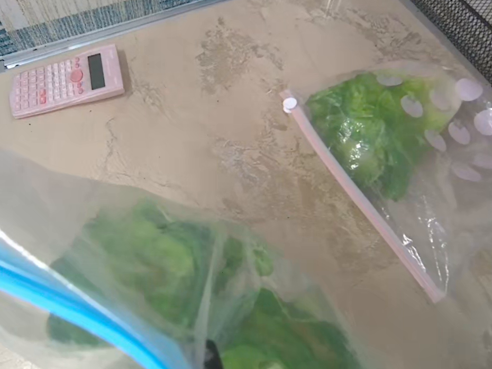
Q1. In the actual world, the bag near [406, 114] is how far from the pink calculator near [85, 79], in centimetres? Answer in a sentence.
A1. The Euclidean distance from the bag near [406, 114] to the pink calculator near [85, 79] measures 39.2 cm.

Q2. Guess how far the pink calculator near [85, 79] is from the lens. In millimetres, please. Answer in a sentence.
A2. The camera sees the pink calculator near [85, 79] at a depth of 492 mm.

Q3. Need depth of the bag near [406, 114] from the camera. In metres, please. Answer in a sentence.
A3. From where the picture was taken, the bag near [406, 114] is about 0.357 m away.

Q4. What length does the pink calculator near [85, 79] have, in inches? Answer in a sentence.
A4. Based on the photo, the length of the pink calculator near [85, 79] is estimated at 6.1 in.

